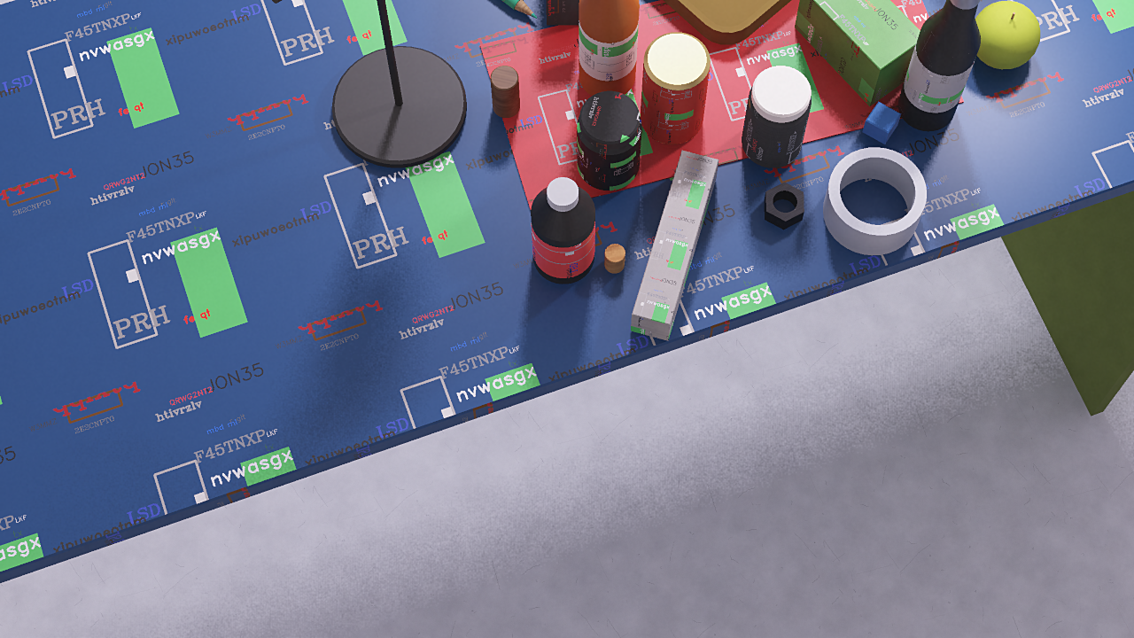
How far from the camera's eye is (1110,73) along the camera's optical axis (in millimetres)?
2027

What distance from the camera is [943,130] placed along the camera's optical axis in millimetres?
2002

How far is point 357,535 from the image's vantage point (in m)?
2.734

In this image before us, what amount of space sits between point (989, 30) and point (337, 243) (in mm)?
706

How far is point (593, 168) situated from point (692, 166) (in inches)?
3.95

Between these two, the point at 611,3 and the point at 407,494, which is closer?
the point at 611,3

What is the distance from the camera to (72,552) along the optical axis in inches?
72.52

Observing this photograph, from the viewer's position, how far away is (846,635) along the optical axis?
267.4 cm

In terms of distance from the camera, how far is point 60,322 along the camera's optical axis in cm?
192.4

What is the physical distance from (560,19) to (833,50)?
0.950ft

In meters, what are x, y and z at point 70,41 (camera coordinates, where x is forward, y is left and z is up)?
(2.049, 0.530, 0.296)

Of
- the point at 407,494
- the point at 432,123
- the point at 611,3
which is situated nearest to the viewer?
the point at 611,3

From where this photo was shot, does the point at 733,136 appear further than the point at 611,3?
Yes

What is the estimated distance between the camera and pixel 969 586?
8.860 feet

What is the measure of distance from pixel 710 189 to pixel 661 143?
0.091 meters

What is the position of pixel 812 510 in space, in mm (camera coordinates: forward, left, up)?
(2744, -352, -274)

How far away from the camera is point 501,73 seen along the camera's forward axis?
1.958 m
